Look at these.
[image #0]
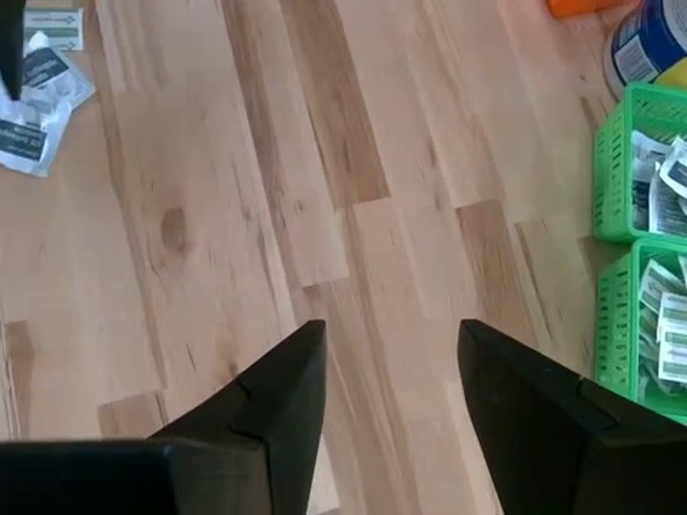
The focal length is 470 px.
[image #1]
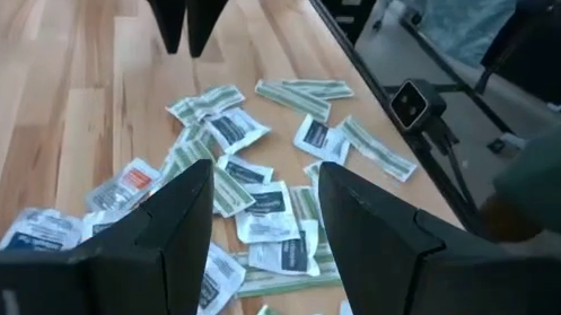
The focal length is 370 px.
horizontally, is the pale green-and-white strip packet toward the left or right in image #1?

left

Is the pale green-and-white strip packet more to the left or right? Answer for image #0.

left

